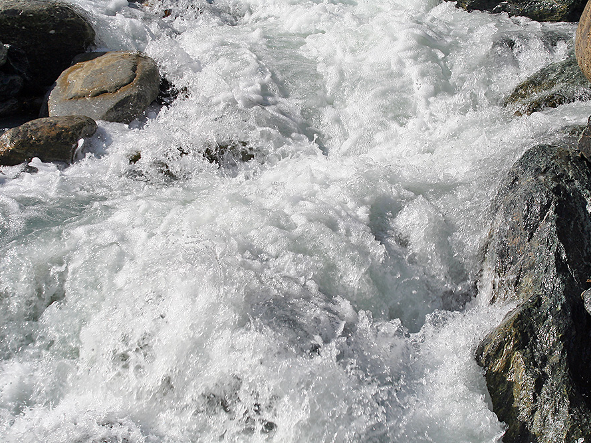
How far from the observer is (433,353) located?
127 inches

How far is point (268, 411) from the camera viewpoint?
286cm

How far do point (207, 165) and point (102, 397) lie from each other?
2.61 m

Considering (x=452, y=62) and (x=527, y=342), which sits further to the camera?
(x=452, y=62)

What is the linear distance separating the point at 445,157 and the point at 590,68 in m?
1.32

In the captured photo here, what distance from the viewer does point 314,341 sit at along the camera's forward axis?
312 centimetres

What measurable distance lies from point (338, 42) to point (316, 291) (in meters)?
4.59

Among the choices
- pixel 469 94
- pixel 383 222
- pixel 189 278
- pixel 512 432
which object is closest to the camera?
pixel 512 432

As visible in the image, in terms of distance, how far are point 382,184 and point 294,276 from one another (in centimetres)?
128

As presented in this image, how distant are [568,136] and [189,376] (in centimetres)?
337

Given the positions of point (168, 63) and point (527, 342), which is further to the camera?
point (168, 63)

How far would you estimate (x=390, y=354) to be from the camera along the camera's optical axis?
3184 mm

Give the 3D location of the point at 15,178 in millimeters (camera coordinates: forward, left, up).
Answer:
(4630, 2593, 394)

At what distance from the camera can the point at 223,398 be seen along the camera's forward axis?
2921mm

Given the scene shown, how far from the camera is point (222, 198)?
4.30 meters

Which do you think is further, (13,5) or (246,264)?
(13,5)

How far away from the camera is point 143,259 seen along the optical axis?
3.56 meters

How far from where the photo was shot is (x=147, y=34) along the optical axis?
7.12m

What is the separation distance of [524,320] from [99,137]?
4.41 meters

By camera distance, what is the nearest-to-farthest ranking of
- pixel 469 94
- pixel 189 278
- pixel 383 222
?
pixel 189 278
pixel 383 222
pixel 469 94

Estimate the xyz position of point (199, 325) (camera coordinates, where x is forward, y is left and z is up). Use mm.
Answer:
(3154, 605, -655)

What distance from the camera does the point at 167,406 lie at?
9.61 feet

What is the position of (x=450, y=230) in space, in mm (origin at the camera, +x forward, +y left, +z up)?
(3859, -1200, -72)
